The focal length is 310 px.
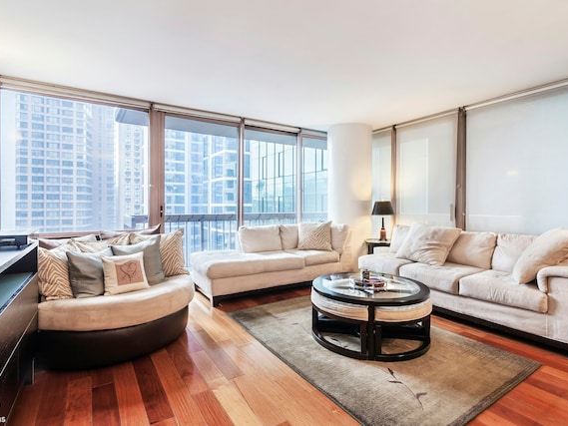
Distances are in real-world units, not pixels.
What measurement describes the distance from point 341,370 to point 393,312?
0.55 m

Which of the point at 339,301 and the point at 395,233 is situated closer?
the point at 339,301

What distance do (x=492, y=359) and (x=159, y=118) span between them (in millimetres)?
4559

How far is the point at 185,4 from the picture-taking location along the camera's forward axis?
6.93 feet

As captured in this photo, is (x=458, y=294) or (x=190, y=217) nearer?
(x=458, y=294)

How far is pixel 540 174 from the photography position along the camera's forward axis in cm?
339

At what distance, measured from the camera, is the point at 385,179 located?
526cm

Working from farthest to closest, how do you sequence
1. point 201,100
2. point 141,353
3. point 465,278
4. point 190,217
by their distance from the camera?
1. point 190,217
2. point 201,100
3. point 465,278
4. point 141,353

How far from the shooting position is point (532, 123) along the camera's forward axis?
11.4 ft

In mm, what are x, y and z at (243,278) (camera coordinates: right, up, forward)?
(-478, -777, 3623)

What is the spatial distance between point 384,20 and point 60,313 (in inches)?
120

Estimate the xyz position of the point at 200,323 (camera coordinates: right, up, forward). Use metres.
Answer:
(-0.81, -1.07, 2.99)

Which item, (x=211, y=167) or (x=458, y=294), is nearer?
(x=458, y=294)

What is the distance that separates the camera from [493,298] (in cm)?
261

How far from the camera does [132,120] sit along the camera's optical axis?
426 cm

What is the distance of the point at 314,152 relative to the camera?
19.3 feet

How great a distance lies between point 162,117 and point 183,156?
1.99 feet

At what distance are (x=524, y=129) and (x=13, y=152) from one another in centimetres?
593

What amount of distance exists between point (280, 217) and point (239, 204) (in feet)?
3.16

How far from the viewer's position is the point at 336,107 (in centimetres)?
427

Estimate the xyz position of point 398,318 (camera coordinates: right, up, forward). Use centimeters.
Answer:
(84, -77, 221)

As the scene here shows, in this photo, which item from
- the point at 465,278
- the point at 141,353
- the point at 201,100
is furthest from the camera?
the point at 201,100

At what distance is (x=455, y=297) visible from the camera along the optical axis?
9.64ft
